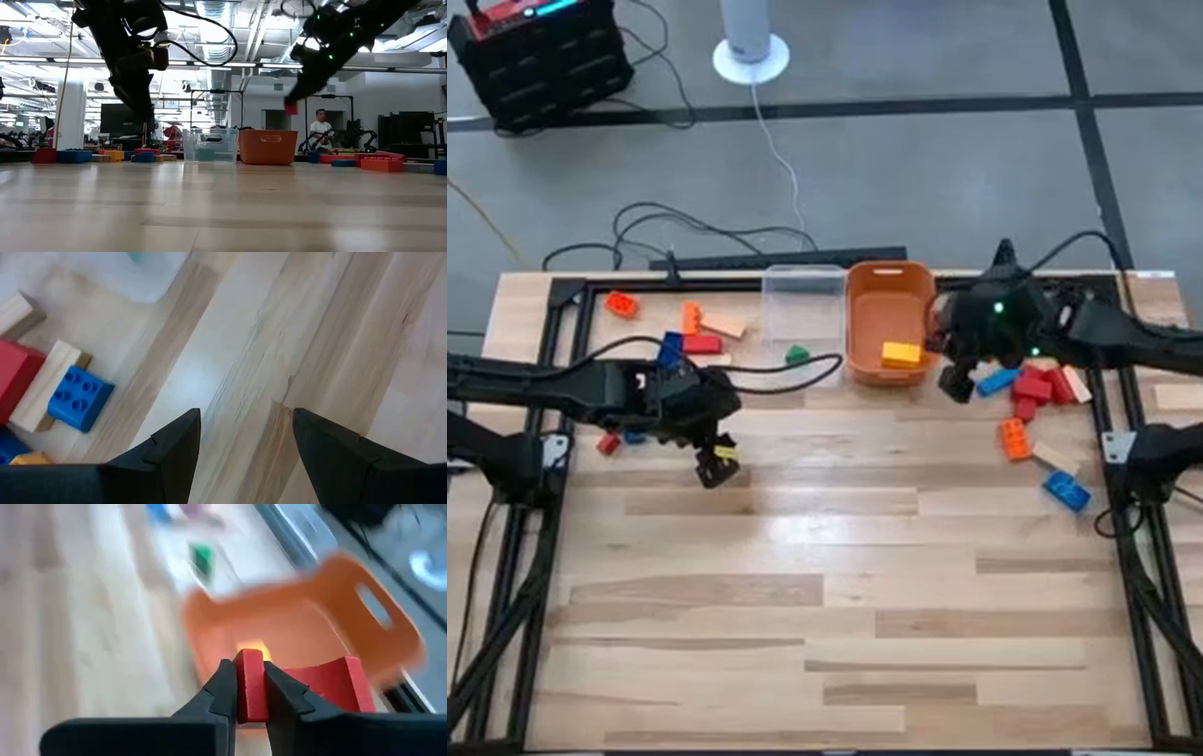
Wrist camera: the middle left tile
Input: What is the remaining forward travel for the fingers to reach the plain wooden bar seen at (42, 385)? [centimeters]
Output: The plain wooden bar seen at (42, 385) is 7.4 centimeters ahead.
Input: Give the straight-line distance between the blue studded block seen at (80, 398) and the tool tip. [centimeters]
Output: I'd put it at 14.4 centimeters.
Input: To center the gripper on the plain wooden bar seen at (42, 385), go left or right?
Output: I'd say left.
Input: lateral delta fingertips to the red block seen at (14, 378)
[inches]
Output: For the red block seen at (14, 378): 6.8 inches to the left.
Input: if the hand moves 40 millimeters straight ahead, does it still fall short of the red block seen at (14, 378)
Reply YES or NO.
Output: YES
